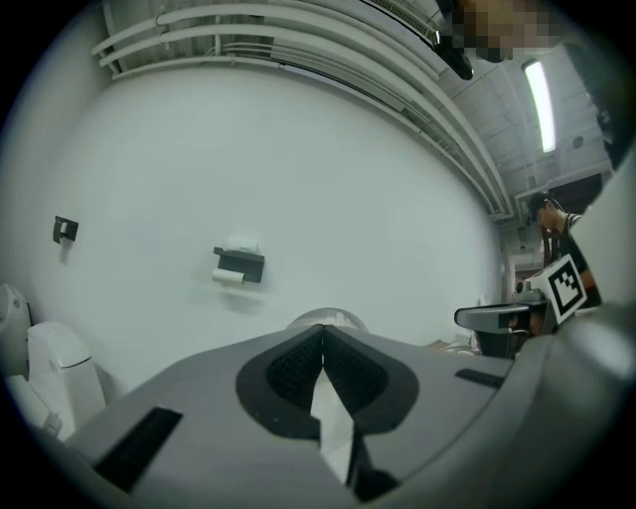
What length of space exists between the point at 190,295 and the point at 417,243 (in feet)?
4.04

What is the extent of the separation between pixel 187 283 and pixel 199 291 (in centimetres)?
5.5

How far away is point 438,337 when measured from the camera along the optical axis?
90.2 centimetres

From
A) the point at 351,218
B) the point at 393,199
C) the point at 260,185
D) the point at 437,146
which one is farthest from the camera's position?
the point at 437,146

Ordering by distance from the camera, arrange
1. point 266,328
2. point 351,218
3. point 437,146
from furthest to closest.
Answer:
point 437,146
point 351,218
point 266,328

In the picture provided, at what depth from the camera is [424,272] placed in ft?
2.91

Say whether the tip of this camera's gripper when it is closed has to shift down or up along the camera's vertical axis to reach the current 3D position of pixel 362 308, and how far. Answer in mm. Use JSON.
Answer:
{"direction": "down", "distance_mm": 210}

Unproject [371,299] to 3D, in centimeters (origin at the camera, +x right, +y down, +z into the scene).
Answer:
(25.2, 22.8, 70.3)

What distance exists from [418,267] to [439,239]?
1.349 ft

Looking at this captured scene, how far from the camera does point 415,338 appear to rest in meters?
0.80

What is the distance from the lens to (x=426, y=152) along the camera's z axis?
1207 millimetres

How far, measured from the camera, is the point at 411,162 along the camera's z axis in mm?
1031

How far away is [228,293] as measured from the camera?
493 mm

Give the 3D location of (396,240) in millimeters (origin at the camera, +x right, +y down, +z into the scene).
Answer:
(439, -78, 814)

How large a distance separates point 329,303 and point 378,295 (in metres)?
0.27

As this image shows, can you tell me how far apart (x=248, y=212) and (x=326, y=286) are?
1.449ft

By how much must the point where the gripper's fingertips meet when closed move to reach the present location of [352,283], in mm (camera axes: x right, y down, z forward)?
(140, 86, 565)

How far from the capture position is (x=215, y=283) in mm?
480

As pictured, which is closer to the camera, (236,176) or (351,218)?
(236,176)

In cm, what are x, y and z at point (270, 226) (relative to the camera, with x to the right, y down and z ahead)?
(-19.7, -10.9, 57.7)

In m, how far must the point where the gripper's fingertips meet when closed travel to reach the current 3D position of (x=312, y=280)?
0.51

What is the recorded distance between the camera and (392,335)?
2.387 feet

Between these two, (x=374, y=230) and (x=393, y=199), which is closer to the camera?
(x=374, y=230)

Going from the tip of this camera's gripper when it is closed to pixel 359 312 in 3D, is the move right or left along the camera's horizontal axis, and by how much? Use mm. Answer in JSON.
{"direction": "right", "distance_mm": 176}

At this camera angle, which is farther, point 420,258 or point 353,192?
point 420,258

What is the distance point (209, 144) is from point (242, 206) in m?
0.38

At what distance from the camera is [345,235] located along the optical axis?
0.69 meters
